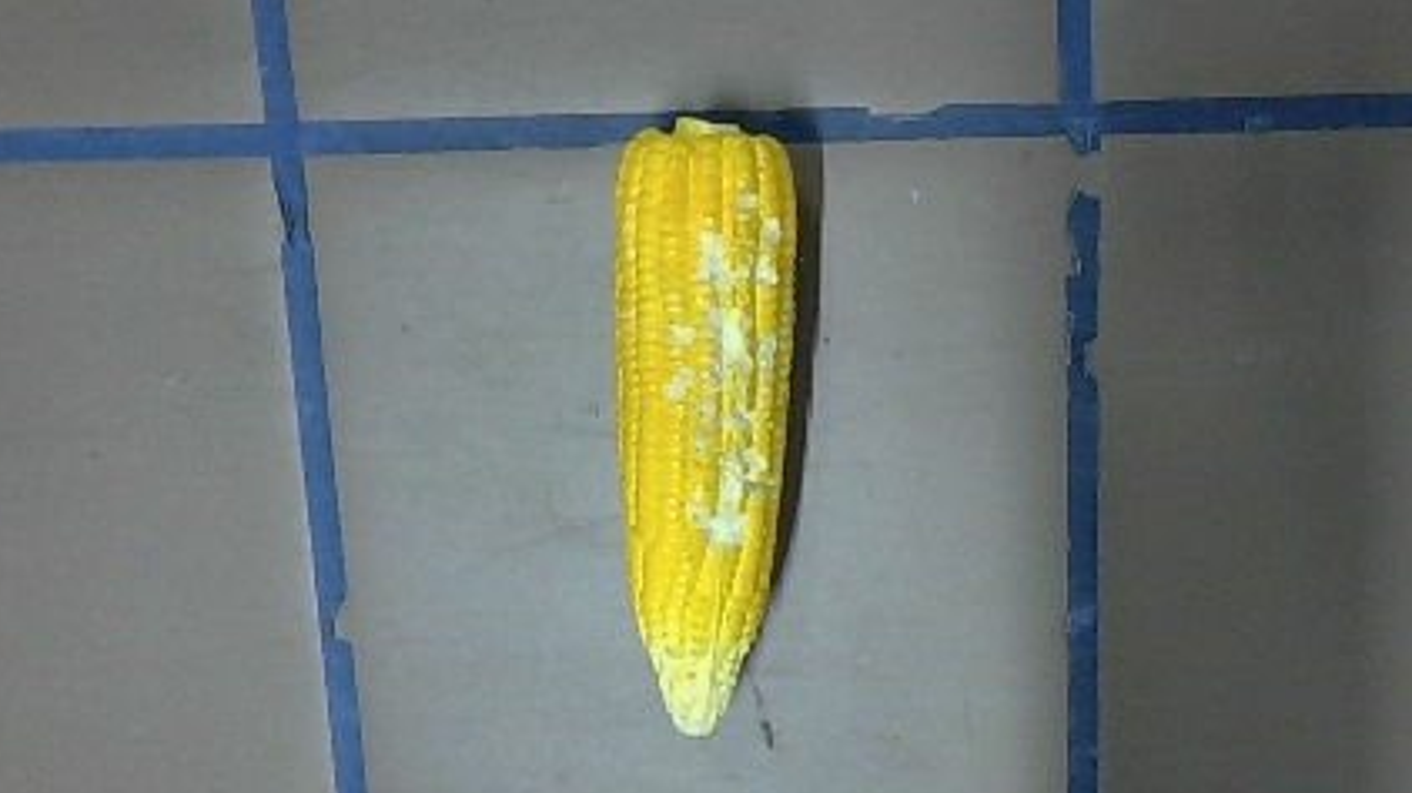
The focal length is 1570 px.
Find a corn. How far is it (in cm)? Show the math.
Pixel: (704, 249)
Edges: (706, 122), (706, 734)
Apparent size = 734 - 122 = 612 px
True size ≈ 18.3 cm
Depth = focal length · true size / apparent size = 1570 · 18.3 / 612 = 46.9 cm
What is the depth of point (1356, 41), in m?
0.46
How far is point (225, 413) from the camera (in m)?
0.49
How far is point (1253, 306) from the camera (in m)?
0.47
